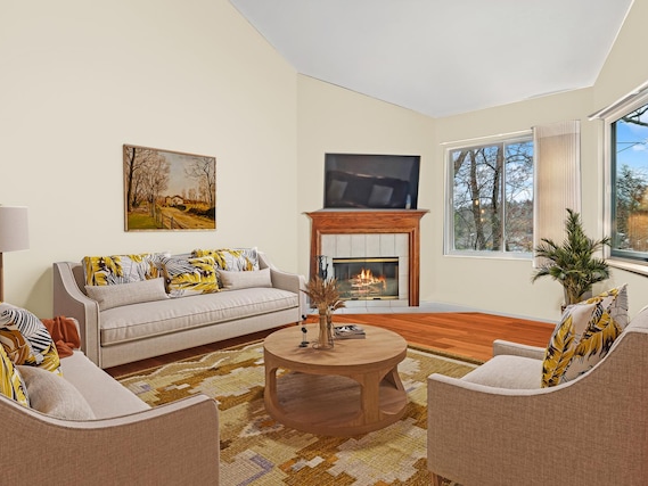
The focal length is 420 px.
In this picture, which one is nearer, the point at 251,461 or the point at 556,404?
the point at 556,404

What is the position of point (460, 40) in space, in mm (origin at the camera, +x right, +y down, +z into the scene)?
(1403, -2082, 4365)

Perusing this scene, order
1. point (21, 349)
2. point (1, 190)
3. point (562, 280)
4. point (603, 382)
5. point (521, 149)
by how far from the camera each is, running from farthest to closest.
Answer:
point (521, 149) → point (562, 280) → point (1, 190) → point (21, 349) → point (603, 382)

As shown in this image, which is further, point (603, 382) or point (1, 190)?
point (1, 190)

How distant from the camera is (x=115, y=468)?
1.14 metres

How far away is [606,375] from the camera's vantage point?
1.30 m

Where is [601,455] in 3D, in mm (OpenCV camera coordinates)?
(869, 667, 1333)

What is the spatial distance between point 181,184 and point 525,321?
4315 mm

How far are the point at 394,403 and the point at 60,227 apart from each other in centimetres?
311

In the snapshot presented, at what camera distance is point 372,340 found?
274 centimetres

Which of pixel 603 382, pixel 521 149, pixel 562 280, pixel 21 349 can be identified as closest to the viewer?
pixel 603 382

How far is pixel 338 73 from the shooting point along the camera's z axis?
17.6ft

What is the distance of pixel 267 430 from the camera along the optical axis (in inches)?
91.5

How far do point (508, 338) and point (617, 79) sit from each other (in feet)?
9.01

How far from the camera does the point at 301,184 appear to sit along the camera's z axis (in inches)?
223

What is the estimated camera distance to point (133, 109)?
409cm

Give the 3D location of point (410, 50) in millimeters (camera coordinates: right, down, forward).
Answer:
(952, -2120, 4679)

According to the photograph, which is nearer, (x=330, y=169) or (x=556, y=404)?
(x=556, y=404)

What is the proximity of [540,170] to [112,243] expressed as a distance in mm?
4834

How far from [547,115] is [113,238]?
506cm

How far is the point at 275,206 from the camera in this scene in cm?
540

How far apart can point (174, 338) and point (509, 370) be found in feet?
8.48

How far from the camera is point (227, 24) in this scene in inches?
191
